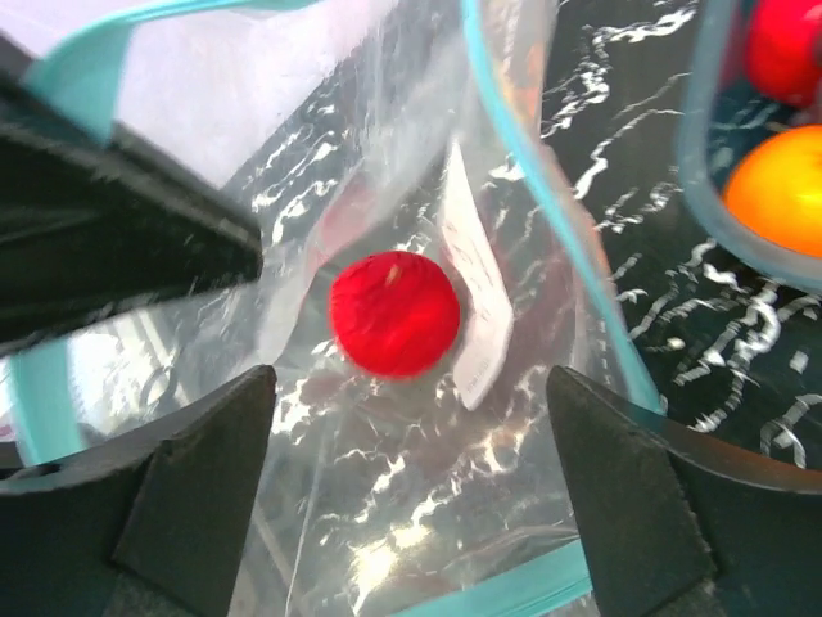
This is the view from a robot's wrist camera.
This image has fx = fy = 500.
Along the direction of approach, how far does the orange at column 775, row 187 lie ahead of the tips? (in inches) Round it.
About 5 in.

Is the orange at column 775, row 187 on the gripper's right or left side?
Right.

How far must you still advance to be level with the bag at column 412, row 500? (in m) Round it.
About 0.04 m.

